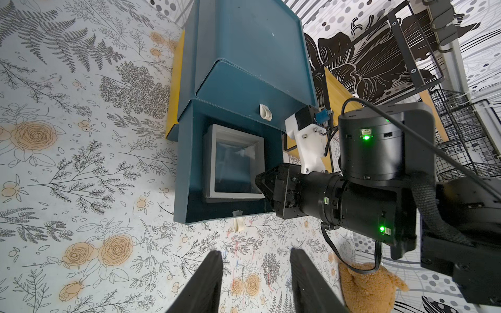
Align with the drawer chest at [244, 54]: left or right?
left

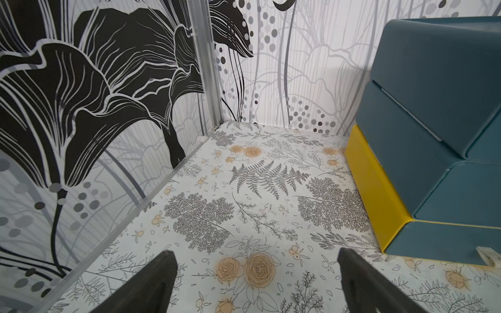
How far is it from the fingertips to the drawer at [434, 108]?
8.1 inches

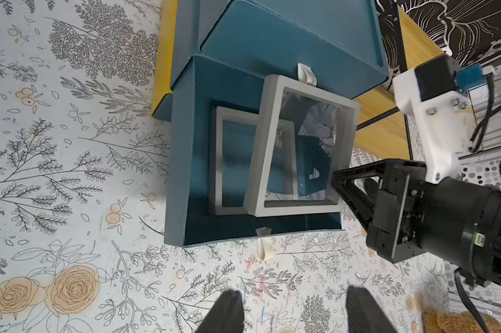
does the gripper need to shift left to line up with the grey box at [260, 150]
yes

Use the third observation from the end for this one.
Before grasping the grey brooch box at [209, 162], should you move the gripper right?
no

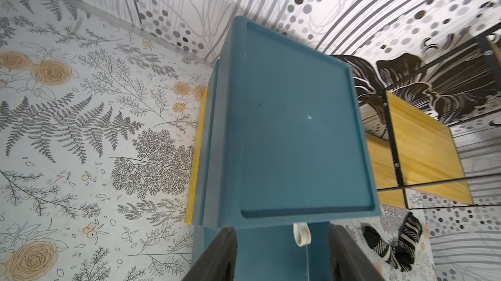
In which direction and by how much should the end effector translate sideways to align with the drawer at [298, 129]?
0.9 inches to the right

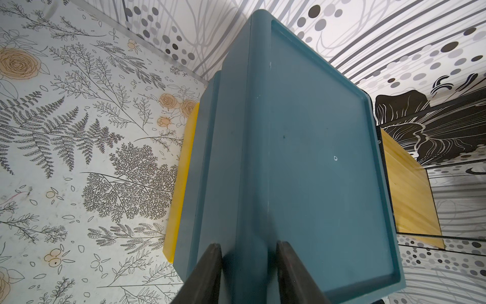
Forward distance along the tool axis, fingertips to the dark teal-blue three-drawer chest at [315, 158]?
2.5 inches

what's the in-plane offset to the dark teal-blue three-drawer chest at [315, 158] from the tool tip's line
2.3 inches to the right and 0.8 inches up

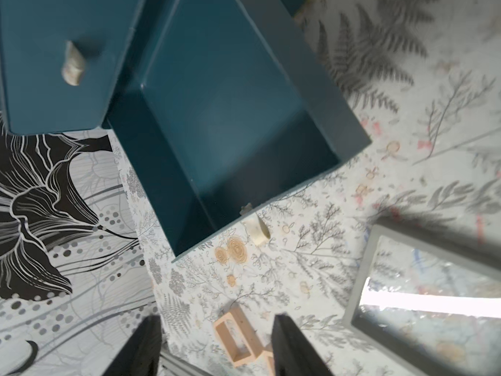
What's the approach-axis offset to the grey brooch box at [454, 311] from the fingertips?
2.9 inches

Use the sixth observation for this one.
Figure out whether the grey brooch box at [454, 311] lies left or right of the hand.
right

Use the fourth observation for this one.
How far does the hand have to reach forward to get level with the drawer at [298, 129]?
5.1 inches

